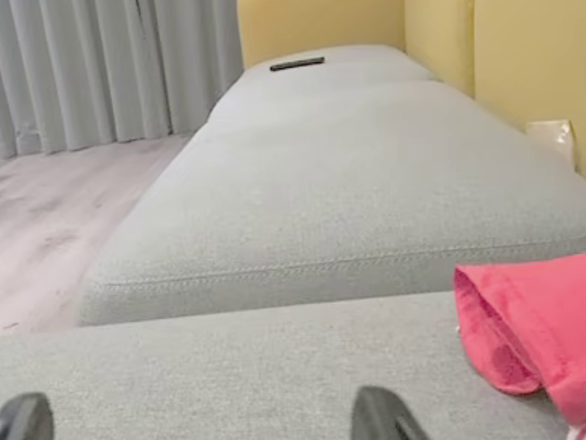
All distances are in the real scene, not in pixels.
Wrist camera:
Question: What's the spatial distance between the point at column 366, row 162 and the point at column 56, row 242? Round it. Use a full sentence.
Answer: As the crow flies, the point at column 366, row 162 to the point at column 56, row 242 is 1.5 m.

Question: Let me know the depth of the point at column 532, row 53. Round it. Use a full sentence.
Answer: Judging by eye, the point at column 532, row 53 is 1.2 m from the camera.

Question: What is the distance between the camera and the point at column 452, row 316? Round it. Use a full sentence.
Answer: Relative to the camera, the point at column 452, row 316 sits at a depth of 0.4 m.

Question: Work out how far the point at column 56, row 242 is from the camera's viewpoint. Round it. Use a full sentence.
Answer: The camera's distance to the point at column 56, row 242 comes out to 2.2 m.

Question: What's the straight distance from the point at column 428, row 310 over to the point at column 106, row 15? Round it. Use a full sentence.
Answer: Between the point at column 428, row 310 and the point at column 106, row 15, the distance is 3.7 m.

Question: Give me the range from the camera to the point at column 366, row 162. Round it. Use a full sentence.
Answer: The point at column 366, row 162 is at a depth of 0.9 m.

